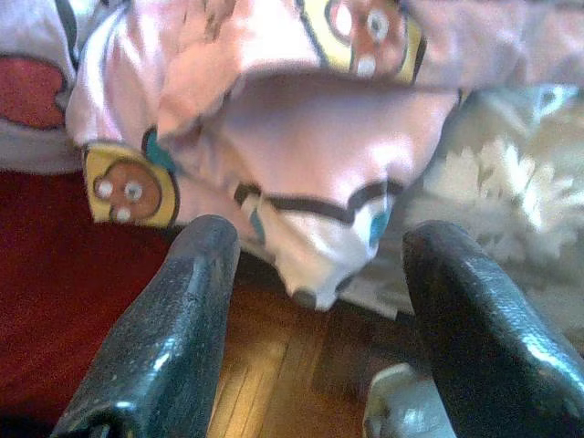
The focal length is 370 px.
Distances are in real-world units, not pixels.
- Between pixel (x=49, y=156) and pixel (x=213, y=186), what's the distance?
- about 164 millimeters
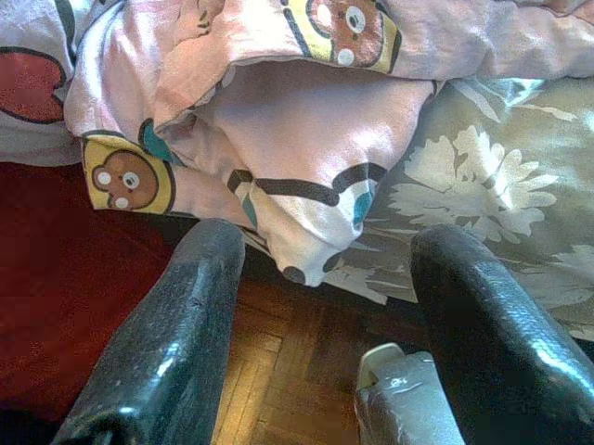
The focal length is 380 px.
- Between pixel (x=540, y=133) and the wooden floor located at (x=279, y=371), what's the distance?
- about 647 millimeters
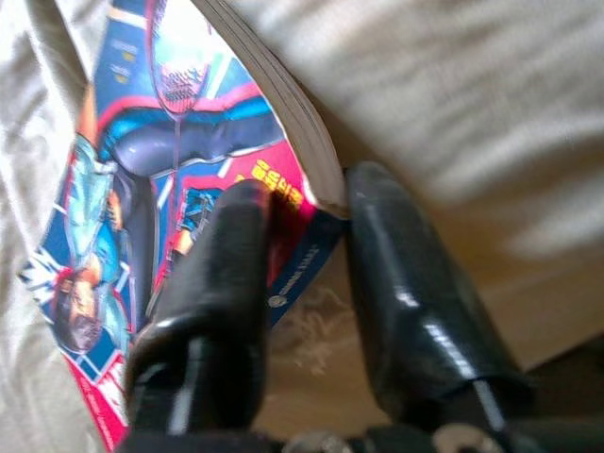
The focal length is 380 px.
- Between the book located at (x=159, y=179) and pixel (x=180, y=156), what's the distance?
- about 18 millimeters
